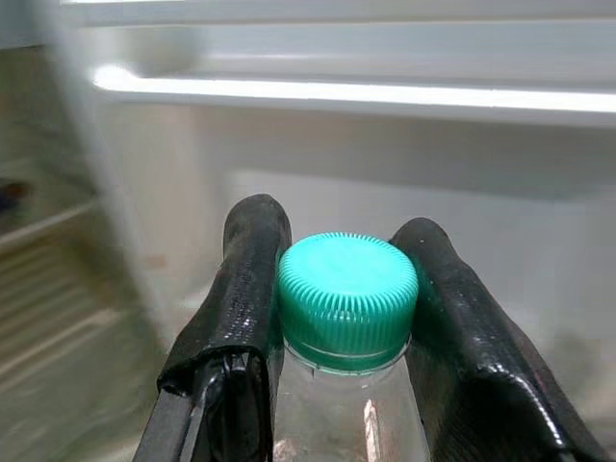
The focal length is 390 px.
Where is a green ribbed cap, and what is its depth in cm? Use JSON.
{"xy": [349, 286], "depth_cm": 7.0}
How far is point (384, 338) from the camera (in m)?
0.07
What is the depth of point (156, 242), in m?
0.33
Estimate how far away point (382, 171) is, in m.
0.27
